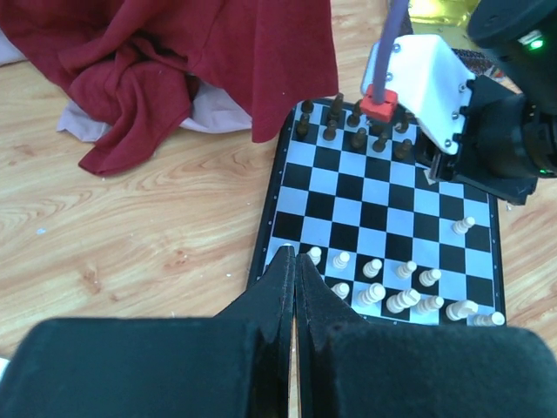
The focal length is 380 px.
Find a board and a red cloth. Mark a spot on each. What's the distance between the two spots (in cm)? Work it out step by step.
Board: at (355, 202), depth ≈ 43.8 cm
Red cloth: at (117, 50), depth ≈ 37.1 cm
Offset across the image ≈ 28.9 cm
Depth offset = 43.8 - 37.1 = 6.7 cm
Straight-line distance = √(offset across the image² + depth offset²) = √(28.9² + 6.7²) = 29.7 cm
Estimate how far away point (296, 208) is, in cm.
42.6
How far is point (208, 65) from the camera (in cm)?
36.0
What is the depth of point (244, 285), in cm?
39.9
